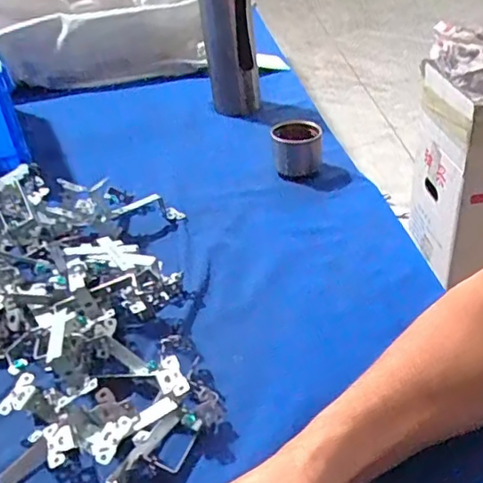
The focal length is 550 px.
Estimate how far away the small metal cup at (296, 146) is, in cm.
71.4
